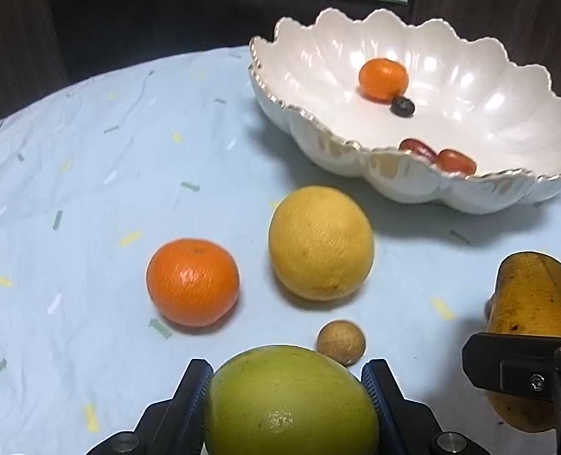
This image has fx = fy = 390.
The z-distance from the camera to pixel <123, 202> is 25.8 cm.
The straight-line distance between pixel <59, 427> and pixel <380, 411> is 15.6 cm.
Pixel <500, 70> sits 33.3 cm from the camera.
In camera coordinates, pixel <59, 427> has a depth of 15.0 cm.
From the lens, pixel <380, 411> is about 8.6 cm away.
